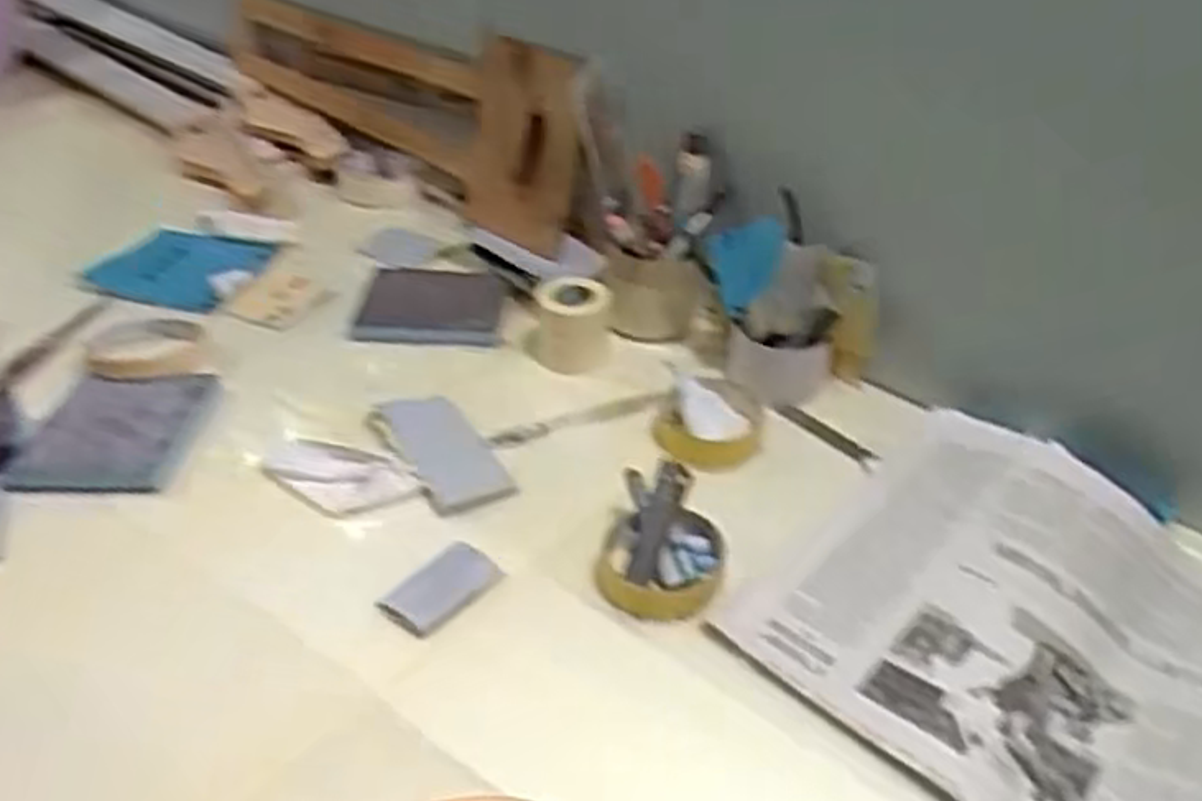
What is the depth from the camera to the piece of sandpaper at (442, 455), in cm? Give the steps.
Edge pixels: (400, 399), (482, 505)
Actual size across the view: about 9.5 cm
Apparent size = sqrt((482 - 400)^2 + (505 - 399)^2) = 134 px
Focal length: about 1110 px
Distance = focal length * actual size / apparent size = 1110 * 9.5 / 134 = 78.7 cm
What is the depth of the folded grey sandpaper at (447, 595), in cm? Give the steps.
Edge pixels: (395, 623), (486, 554)
Actual size across the view: about 7.1 cm
Apparent size = sqrt((486 - 395)^2 + (623 - 554)^2) = 114 px
Distance = focal length * actual size / apparent size = 1110 * 7.1 / 114 = 69.1 cm
